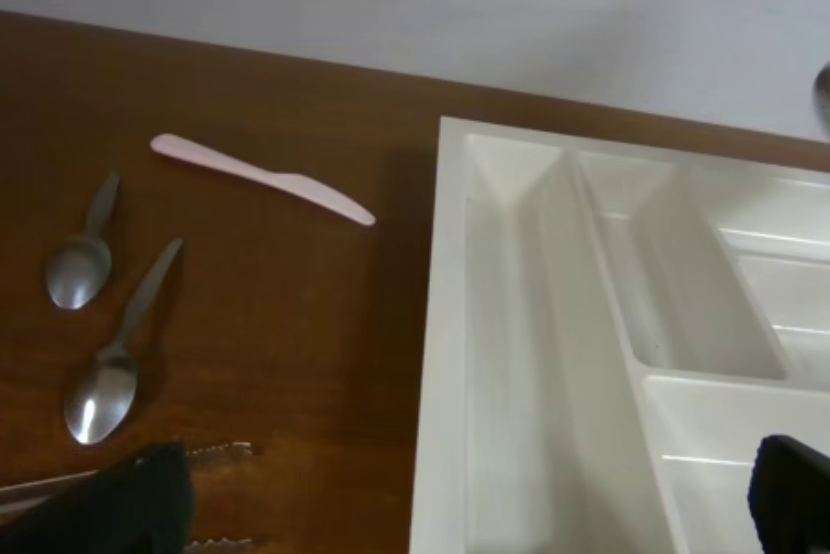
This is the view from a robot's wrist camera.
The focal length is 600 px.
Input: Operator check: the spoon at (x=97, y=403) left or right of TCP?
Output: left
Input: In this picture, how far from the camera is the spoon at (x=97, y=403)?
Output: ~9.9 in
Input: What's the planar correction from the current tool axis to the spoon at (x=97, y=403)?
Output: 6.3 in left, then 3.6 in down
